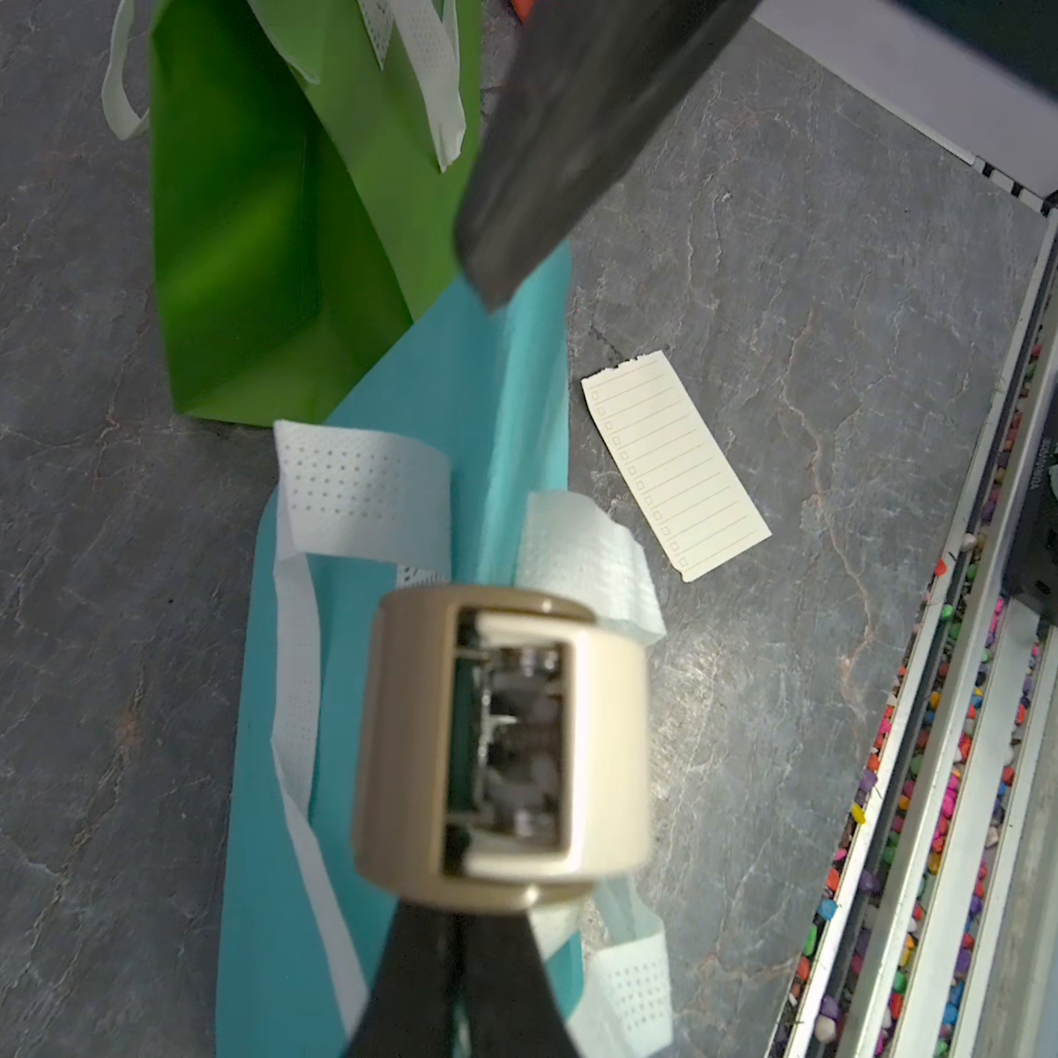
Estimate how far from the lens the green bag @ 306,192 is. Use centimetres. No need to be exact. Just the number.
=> 23
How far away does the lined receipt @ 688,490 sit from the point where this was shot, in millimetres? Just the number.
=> 371
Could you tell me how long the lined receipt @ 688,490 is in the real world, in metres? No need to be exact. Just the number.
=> 0.13
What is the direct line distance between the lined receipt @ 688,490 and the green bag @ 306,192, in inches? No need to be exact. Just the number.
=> 11
